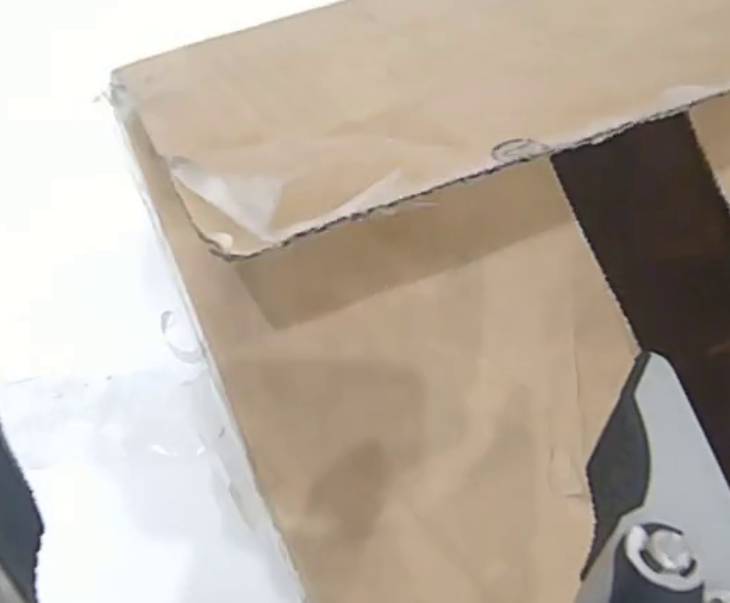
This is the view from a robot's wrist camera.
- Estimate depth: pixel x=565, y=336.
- 21.3 cm
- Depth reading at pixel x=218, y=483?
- 33.4 cm
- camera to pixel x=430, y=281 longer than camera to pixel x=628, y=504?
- yes
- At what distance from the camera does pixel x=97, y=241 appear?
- 33.8 cm
